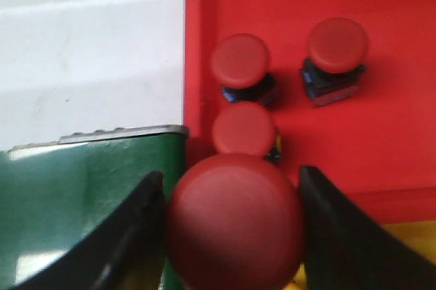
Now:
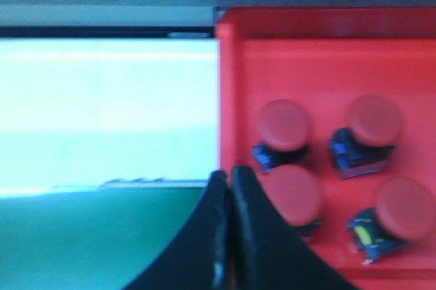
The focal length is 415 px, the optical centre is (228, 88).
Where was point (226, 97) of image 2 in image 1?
[194, 34]
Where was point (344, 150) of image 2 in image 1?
[310, 79]
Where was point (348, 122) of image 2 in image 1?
[308, 50]
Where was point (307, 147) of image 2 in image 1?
[271, 81]
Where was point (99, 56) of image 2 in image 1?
[72, 1]
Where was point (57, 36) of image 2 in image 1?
out of view
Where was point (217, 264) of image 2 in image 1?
on the gripper
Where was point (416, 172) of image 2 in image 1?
[392, 95]
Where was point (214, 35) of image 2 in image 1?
out of view
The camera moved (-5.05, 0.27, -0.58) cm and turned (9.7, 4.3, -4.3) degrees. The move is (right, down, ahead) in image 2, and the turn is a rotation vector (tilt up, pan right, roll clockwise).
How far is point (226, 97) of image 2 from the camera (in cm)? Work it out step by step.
Same point in image 1: (194, 34)
Lens distortion: small
Corrected for the turn = (194, 34) rotated by (-9.7, -4.3, 4.3) degrees = (164, 101)
Disparity in x = 164 - 226 = -62 px
Pixels from centre = 164 - 228 = -64 px
Depth = (focal length * move right - pixels from centre * move ahead) / disparity = (415 * (-5.05) - (-64) * (-0.58)) / (-62) = (-2095.75 - 37.12) / (-62) = -2132.87 / (-62) = 34.4 cm
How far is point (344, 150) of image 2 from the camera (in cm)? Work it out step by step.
Same point in image 1: (310, 79)
Lens distortion: small
Corrected for the turn = (310, 79) rotated by (-9.7, -4.3, 4.3) degrees = (277, 154)
Disparity in x = 277 - 344 = -67 px
Pixels from centre = 277 - 228 = 49 px
Depth = (focal length * move right - pixels from centre * move ahead) / disparity = (415 * (-5.05) - 49 * (-0.58)) / (-67) = (-2095.75 - (-28.42)) / (-67) = -2067.33 / (-67) = 30.9 cm
